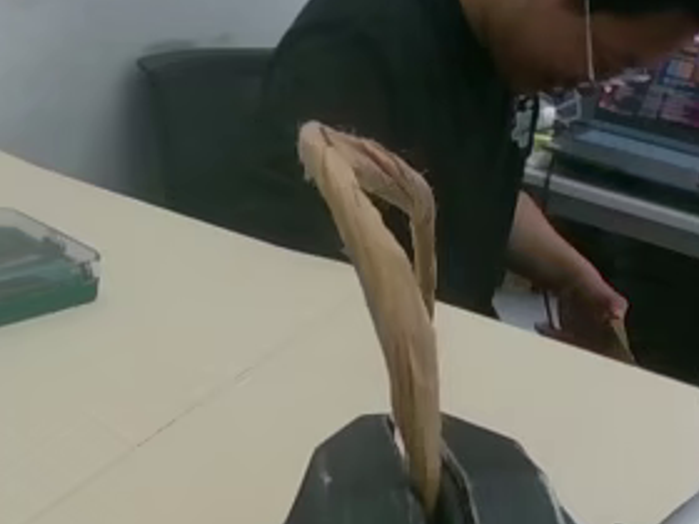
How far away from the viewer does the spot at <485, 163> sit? Approximately 99.0 cm
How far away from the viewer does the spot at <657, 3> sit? Approximately 91.4 cm
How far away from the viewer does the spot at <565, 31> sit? Approximately 93.4 cm
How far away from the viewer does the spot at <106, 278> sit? Approximately 71.2 cm
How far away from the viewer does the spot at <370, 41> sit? Approximately 92.0 cm
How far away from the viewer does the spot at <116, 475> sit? Approximately 47.5 cm
